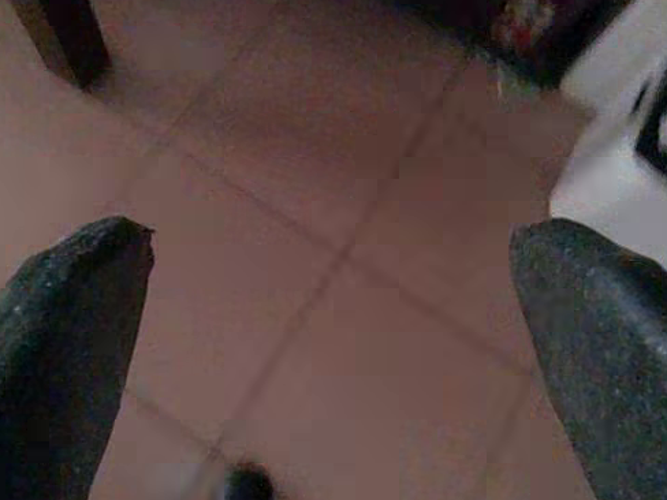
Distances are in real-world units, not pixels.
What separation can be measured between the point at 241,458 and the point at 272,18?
64.4cm

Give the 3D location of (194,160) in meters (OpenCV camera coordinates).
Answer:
(-0.200, -0.129, 0.785)

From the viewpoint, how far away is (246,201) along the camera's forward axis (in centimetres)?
77.6

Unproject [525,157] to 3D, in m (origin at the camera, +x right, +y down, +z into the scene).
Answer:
(0.292, -0.142, 0.851)

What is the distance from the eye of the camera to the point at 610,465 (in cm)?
7.6

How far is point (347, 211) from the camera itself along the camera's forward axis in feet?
2.604

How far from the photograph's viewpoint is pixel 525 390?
0.740m

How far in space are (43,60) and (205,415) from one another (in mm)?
574

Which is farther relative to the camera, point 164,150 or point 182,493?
point 164,150

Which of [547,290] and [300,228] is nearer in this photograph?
[547,290]

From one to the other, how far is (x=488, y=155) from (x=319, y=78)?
0.930 ft

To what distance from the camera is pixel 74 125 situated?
2.576 ft

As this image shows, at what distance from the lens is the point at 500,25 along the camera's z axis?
88.1 cm

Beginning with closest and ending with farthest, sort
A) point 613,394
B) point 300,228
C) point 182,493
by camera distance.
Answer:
1. point 613,394
2. point 182,493
3. point 300,228

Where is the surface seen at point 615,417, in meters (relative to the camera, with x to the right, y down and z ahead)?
(0.036, 0.021, 0.073)

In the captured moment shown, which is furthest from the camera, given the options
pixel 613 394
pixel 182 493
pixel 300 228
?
pixel 300 228

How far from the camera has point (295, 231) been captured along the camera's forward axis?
2.536 ft

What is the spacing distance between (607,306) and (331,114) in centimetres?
78.4

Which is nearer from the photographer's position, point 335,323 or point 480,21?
point 335,323

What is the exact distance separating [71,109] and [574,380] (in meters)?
0.853

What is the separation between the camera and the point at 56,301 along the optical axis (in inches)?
2.69

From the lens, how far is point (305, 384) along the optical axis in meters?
0.707

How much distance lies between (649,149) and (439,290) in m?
0.308
